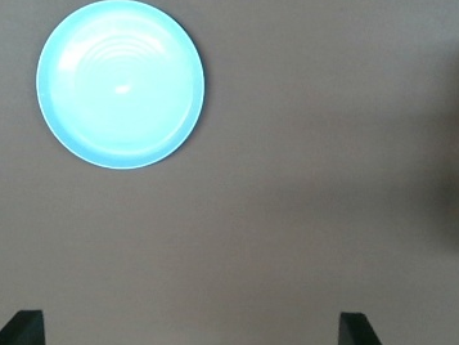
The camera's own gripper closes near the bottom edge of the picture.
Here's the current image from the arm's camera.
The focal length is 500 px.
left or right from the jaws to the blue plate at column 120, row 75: left
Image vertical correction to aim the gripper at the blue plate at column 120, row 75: up
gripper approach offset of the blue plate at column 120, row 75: 405 millimeters
